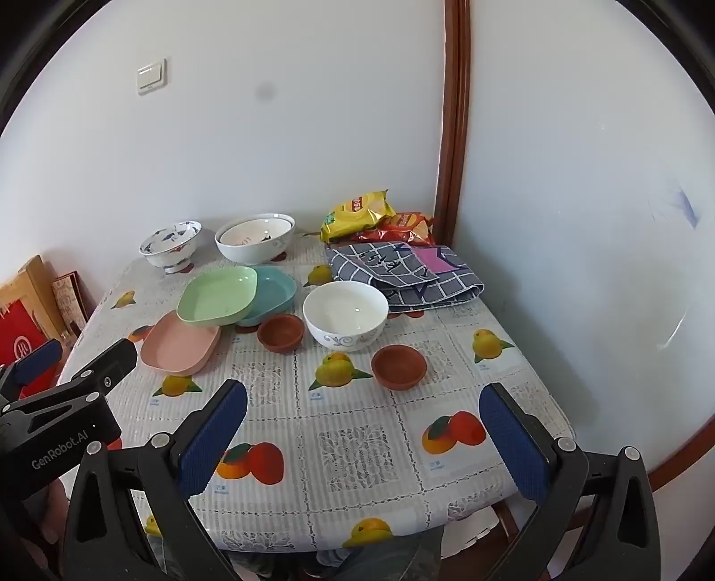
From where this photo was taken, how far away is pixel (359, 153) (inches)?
25.7 inches
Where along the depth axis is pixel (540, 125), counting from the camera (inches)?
14.5 inches
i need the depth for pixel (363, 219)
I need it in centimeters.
60.2 centimeters
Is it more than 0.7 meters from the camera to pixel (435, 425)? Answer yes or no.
no
